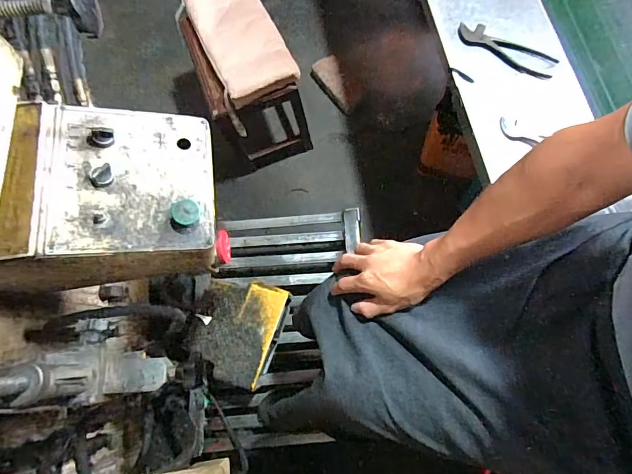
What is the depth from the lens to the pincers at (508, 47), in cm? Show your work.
Edges: (457, 31), (552, 74)
True size across the line of sight: about 20.2 cm
Size in the image = sqrt((552 - 457)^2 + (74 - 31)^2) = 104 px
Focal length: about 410 px
Distance from the camera = focal length * true size / size in the image = 410 * 20.2 / 104 = 79.6 cm
